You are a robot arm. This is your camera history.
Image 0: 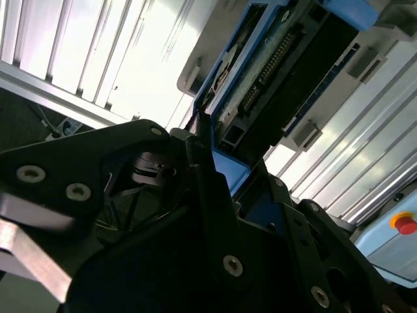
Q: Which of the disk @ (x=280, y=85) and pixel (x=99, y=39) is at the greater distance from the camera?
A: Pixel (x=99, y=39) is more distant.
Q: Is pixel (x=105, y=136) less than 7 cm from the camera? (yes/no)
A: no
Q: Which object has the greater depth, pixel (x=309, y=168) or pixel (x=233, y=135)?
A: That's pixel (x=309, y=168).
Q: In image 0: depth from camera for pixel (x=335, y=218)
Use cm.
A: Estimated at 47.5 cm.
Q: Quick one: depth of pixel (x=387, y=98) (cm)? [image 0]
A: The camera is 35.5 cm from pixel (x=387, y=98).
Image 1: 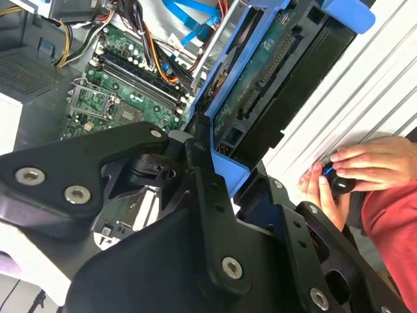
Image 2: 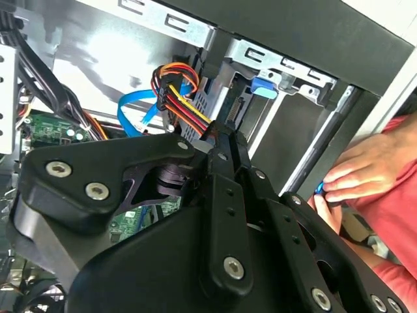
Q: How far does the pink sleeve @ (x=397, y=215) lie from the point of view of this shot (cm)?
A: I'd estimate 65.5 cm.
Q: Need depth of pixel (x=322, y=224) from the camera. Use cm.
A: About 10.7 cm.
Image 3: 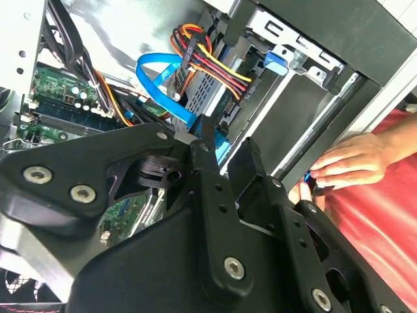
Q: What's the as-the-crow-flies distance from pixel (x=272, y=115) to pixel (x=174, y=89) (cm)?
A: The distance is about 11.1 cm.
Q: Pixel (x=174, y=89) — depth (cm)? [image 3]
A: Its depth is about 28.0 cm.
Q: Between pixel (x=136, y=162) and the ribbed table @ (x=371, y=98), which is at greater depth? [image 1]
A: The ribbed table @ (x=371, y=98).
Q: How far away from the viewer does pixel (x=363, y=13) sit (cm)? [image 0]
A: The depth is 9.3 cm.
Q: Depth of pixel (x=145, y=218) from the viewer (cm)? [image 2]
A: I'd estimate 37.3 cm.
